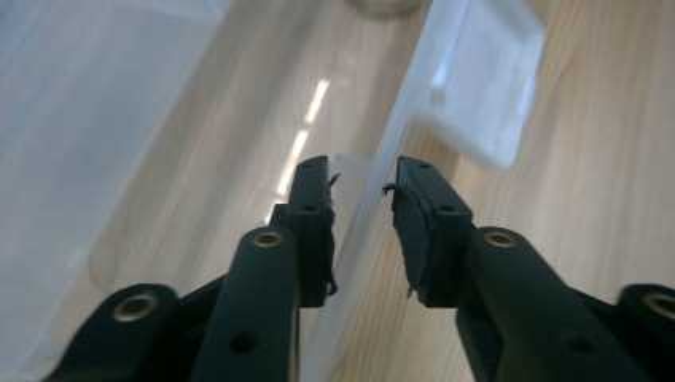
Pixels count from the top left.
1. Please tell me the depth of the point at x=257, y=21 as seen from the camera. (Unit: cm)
25.5 centimetres
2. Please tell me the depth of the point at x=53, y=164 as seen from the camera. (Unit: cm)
24.9 centimetres
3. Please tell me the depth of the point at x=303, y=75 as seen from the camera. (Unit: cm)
23.2 centimetres
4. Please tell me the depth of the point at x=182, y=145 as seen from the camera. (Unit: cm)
23.3 centimetres
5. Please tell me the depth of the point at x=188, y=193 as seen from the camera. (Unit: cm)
22.2 centimetres
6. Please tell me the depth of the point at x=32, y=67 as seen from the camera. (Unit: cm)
28.4 centimetres
